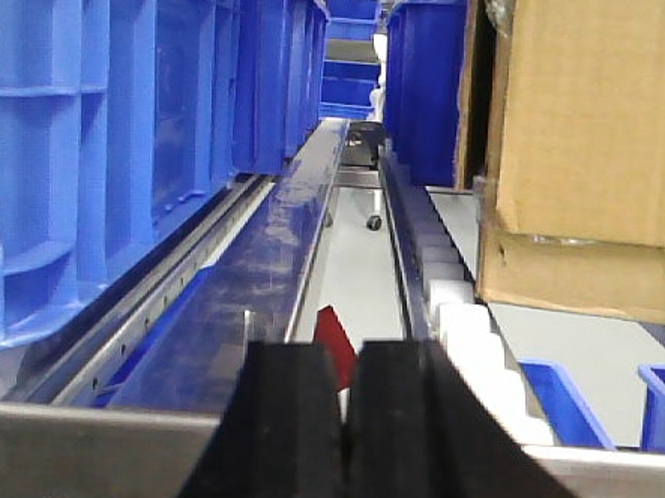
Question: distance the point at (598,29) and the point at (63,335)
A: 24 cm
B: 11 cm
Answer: A

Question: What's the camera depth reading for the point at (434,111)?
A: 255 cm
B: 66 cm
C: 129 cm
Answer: B

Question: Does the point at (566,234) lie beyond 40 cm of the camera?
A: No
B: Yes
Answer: A

